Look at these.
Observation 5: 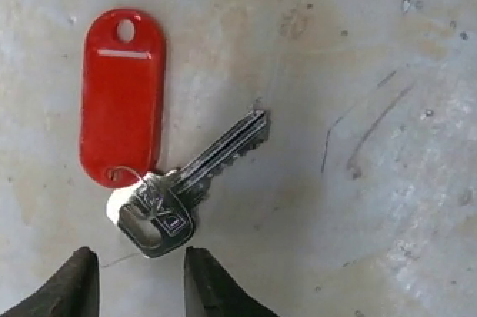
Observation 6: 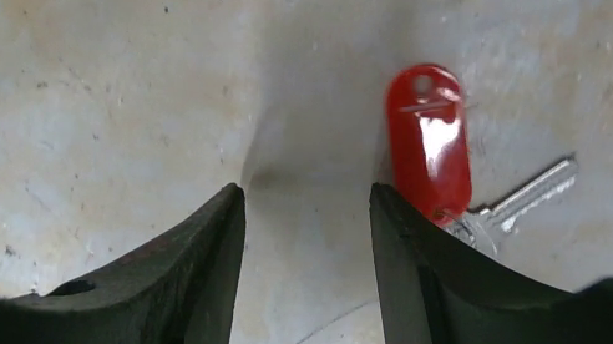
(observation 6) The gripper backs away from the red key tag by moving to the left.
